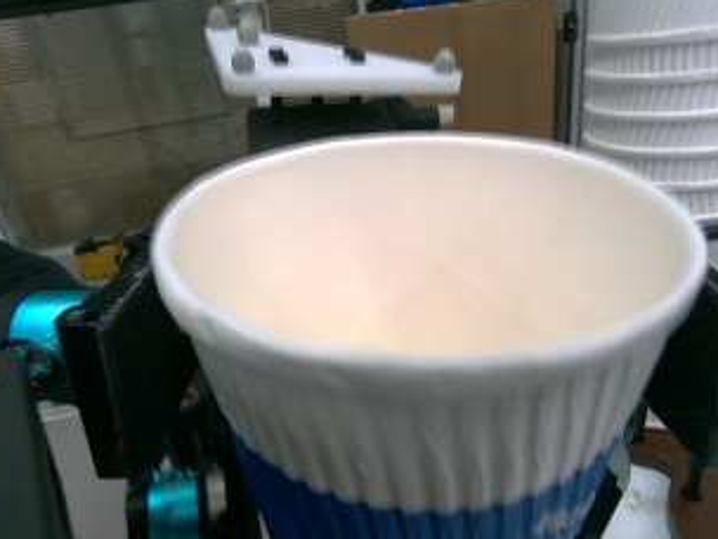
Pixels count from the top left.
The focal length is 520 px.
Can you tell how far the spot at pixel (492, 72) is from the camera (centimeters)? 180.4
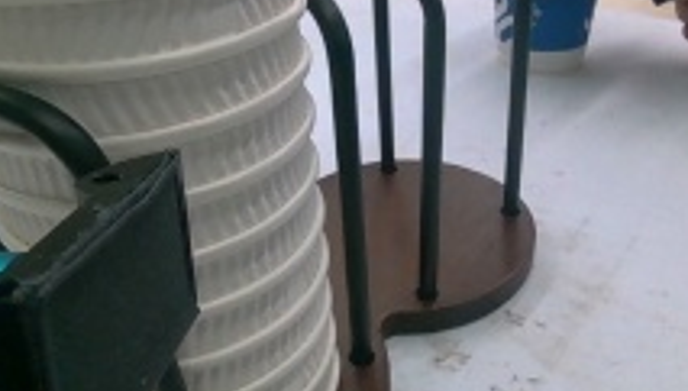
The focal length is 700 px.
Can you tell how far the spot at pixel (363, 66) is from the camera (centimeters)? 47.5
